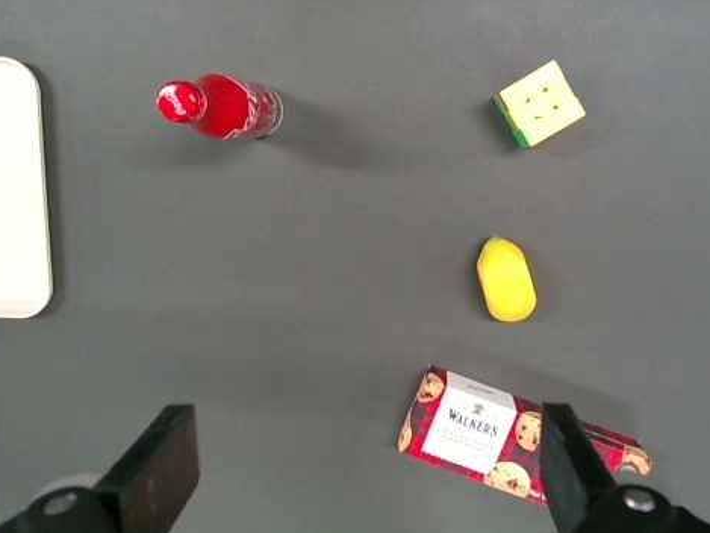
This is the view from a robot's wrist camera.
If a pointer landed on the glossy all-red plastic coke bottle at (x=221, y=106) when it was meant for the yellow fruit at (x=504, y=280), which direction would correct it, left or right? right
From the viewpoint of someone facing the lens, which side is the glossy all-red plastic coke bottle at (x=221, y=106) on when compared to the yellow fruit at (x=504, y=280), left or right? right
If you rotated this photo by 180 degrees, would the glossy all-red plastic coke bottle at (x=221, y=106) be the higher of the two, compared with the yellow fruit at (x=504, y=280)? no
